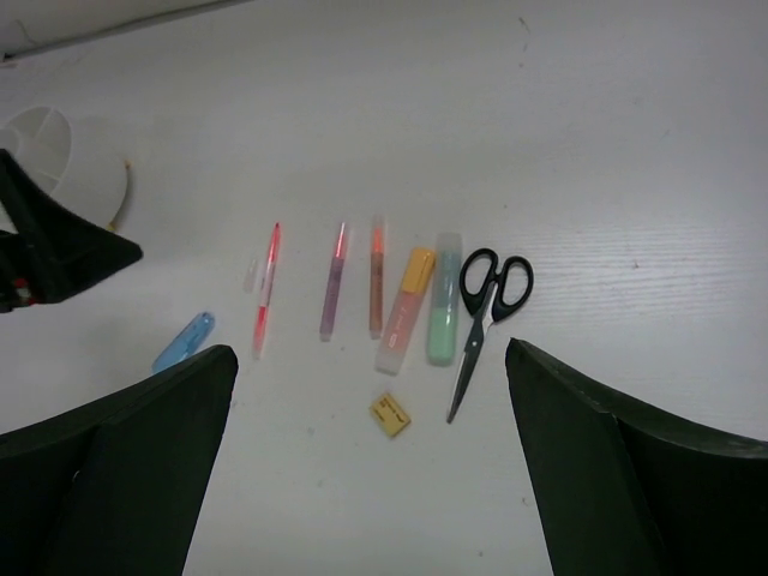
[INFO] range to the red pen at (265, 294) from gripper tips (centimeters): 36
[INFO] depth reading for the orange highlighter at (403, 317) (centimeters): 44
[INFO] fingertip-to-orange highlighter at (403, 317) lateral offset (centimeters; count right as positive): +2
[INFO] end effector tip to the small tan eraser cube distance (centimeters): 28
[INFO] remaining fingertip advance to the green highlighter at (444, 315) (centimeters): 17
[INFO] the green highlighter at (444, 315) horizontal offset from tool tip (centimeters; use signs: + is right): +6
